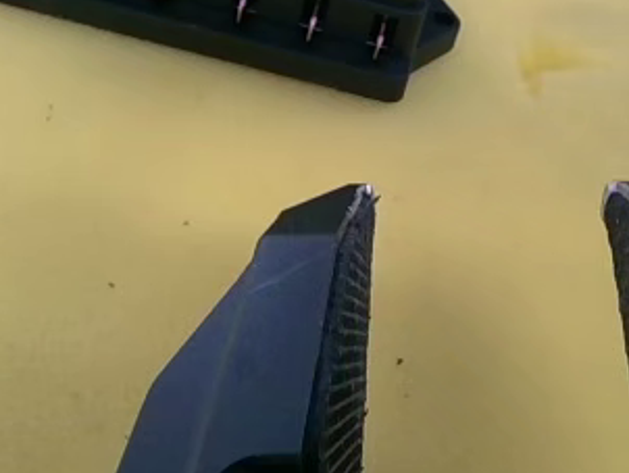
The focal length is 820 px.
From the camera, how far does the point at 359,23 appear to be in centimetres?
17.9

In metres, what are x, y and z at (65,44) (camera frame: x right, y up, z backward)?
(-0.054, 0.042, -0.181)

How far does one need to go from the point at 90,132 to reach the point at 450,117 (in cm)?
7.9

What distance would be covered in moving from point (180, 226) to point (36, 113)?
3.9cm

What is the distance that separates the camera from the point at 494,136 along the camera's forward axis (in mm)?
188

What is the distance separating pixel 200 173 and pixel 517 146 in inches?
2.88

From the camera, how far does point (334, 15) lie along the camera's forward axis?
0.179 meters

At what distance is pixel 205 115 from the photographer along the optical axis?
0.176 m

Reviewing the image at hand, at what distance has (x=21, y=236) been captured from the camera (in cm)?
15.0

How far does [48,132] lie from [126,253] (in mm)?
33

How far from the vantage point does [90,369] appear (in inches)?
5.41

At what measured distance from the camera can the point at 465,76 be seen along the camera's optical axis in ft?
0.655

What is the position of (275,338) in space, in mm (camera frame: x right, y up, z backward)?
(-3, -8, -69)

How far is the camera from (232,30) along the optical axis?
181 millimetres

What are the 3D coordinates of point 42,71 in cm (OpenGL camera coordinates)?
(-5.6, 3.5, -17.5)

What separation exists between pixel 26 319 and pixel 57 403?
0.052 feet

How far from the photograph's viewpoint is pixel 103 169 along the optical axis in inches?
6.37

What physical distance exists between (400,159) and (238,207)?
0.039 m
